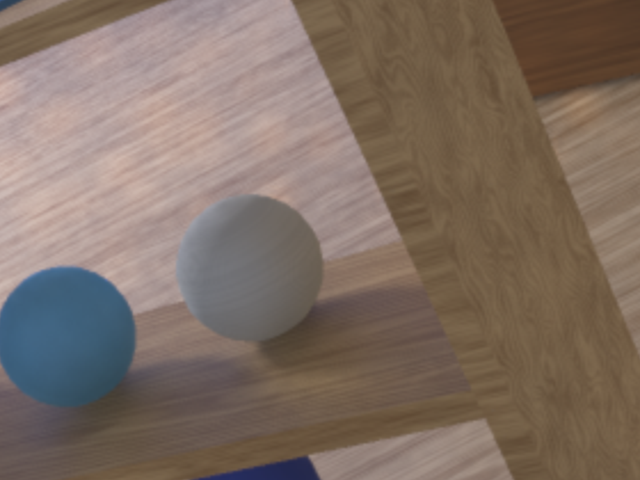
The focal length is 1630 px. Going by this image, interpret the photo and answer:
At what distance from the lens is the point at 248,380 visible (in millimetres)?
718

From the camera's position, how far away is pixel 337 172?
1.57m

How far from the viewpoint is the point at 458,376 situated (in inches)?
25.15

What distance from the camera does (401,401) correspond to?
0.64m
